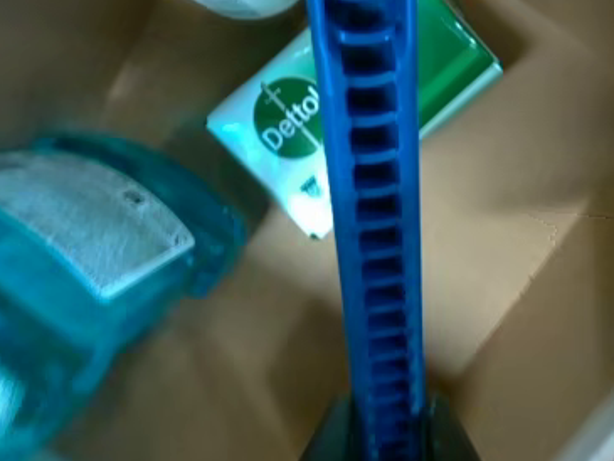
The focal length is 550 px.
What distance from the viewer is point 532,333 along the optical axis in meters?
0.190

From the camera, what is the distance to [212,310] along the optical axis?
237mm

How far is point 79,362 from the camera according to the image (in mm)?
133

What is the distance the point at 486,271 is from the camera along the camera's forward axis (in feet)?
0.693

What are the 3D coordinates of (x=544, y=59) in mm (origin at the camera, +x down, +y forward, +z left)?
(-63, 190, -87)

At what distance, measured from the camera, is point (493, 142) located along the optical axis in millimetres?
200

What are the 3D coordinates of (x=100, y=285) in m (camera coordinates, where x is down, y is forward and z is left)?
(0.013, 0.144, 0.050)

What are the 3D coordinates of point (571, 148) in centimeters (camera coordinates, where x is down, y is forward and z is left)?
(-3.1, 19.4, -10.0)

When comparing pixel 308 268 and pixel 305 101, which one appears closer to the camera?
pixel 305 101

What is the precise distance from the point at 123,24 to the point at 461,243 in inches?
5.79

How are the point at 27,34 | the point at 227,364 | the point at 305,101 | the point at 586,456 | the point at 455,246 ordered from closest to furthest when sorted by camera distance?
the point at 586,456 → the point at 27,34 → the point at 305,101 → the point at 455,246 → the point at 227,364

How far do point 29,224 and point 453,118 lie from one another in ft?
0.460

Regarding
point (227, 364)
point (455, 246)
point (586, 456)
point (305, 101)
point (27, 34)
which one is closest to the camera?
point (586, 456)

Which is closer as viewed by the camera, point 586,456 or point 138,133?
point 586,456

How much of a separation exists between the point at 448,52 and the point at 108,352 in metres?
0.127

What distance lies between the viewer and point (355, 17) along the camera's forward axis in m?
0.054

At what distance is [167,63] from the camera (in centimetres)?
21.7

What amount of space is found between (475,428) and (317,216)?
9.6 centimetres

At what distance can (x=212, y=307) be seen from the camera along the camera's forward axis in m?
0.237

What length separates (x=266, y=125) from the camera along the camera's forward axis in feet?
0.620

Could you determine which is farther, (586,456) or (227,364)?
(227,364)

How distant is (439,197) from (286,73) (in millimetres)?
74

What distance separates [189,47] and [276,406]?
15.1 centimetres
